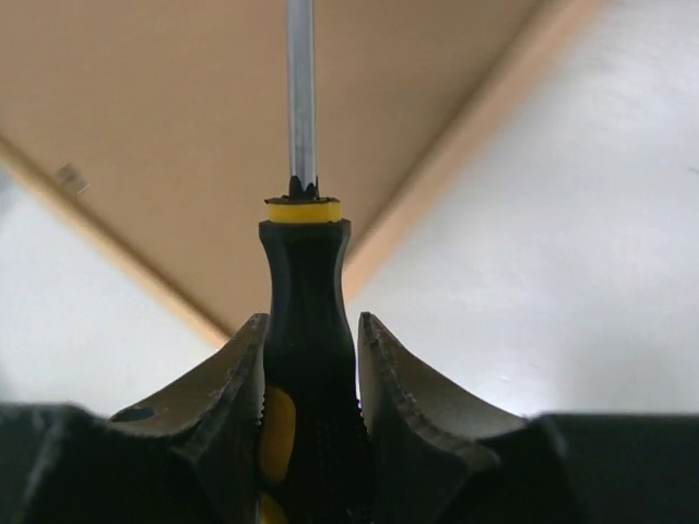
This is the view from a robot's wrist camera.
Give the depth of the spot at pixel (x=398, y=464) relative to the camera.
~2.9 inches
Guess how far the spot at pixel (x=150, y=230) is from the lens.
~13.1 inches
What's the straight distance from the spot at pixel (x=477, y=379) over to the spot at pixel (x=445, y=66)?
~7.2 inches
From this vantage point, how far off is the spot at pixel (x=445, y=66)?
~9.3 inches
